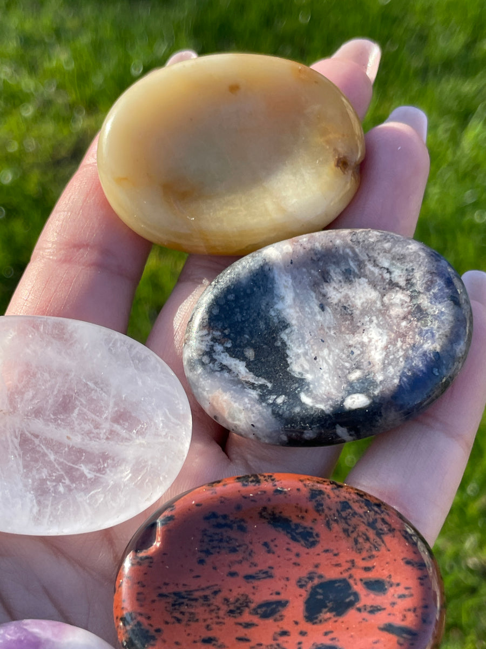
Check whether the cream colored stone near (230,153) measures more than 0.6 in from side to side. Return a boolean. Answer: True
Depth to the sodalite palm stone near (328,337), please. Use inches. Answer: 6 in.
